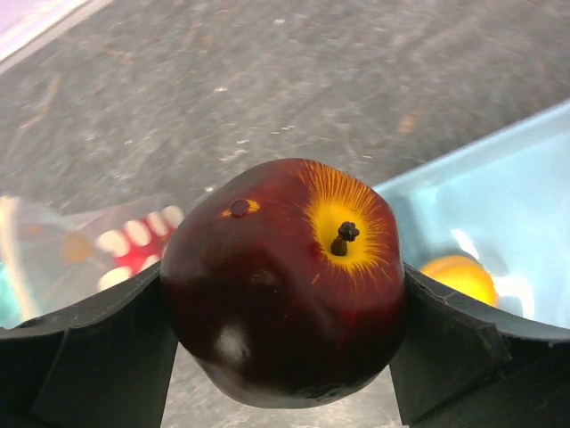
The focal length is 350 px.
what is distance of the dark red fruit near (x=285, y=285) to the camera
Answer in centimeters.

8.8

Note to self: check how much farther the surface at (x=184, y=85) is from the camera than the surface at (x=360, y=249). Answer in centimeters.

36.2

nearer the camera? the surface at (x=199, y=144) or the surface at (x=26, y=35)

surface at (x=199, y=144)

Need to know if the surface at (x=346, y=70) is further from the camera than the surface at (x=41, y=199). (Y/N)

N

